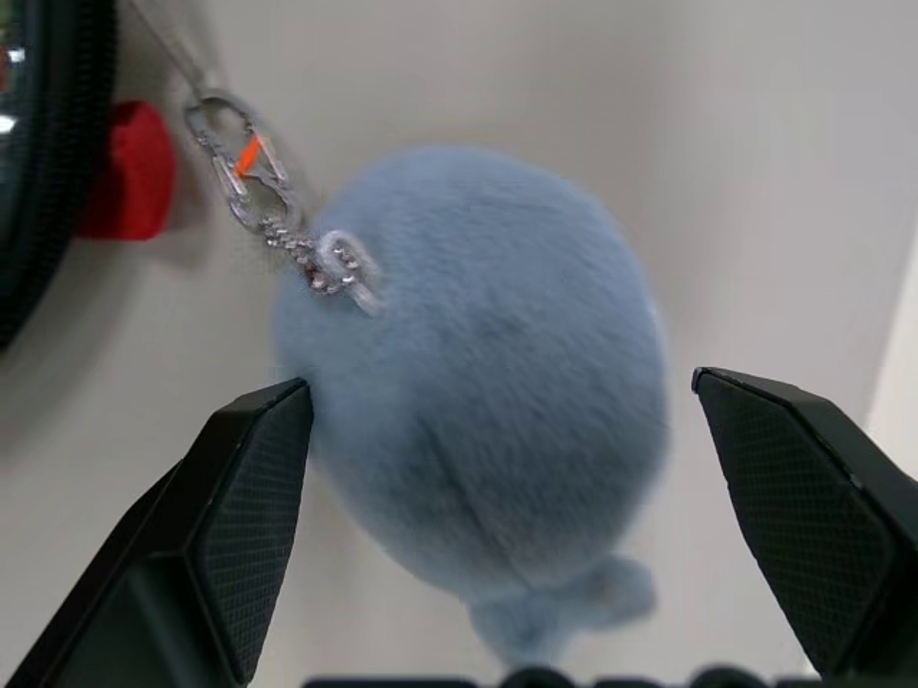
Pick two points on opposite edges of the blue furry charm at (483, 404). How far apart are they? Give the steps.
True size: about 6.3 cm
Opposite edges: (316, 461), (661, 344)
Size in pixels = sqrt((661 - 316)^2 + (461 - 344)^2) = 364 px
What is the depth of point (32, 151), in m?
0.096
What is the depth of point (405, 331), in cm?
8.9
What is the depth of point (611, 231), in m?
0.097
